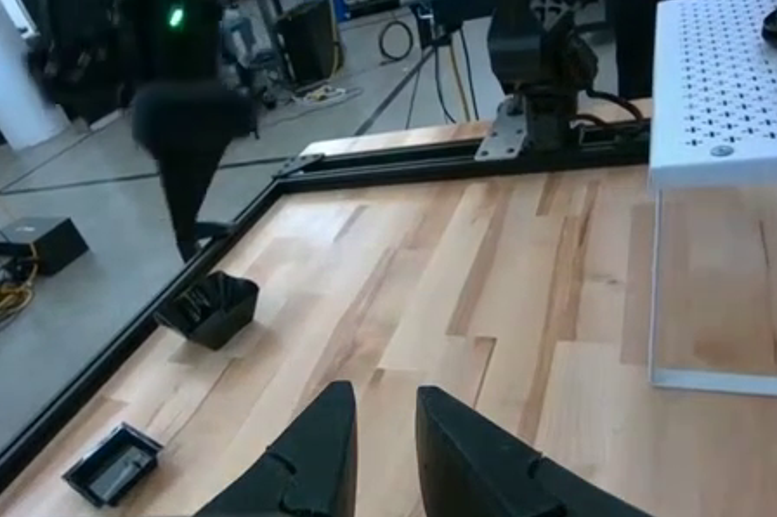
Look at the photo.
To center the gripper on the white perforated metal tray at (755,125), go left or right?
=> Right.
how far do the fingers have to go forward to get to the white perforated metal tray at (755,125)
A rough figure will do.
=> 198 mm.
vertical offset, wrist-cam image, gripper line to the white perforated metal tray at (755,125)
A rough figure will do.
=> 47 mm up.
